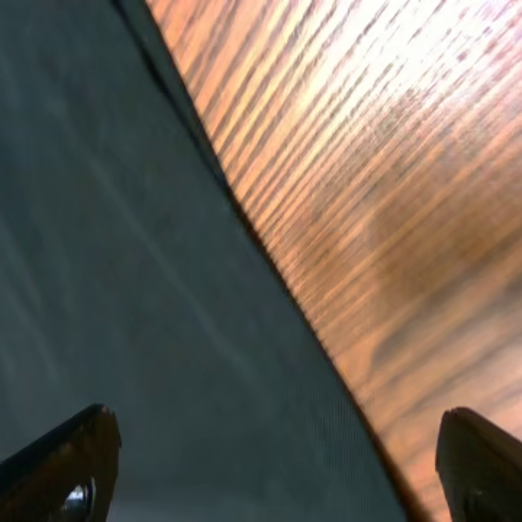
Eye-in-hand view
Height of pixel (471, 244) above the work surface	0cm
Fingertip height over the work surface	5cm
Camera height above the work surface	11cm
